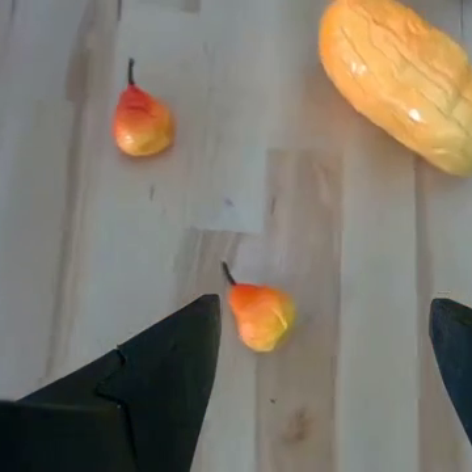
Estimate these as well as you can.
left or right for the tiny orange pear-shaped fruit at (143,122)
Reply in plain English. To center on the tiny orange pear-shaped fruit at (143,122), the arm must translate left.
remaining end effector advance to the tiny orange pear-shaped fruit at (143,122)? (in inches) Round it. Reply in plain English. The tiny orange pear-shaped fruit at (143,122) lies ahead of the gripper tips, along the gripper axis, by 5 inches.
Which vertical way does the arm shift, in its camera's picture, to aim straight at the tiny orange pear-shaped fruit at (143,122)? Reply in plain English. In image space, the end effector points at the tiny orange pear-shaped fruit at (143,122) after moving up.
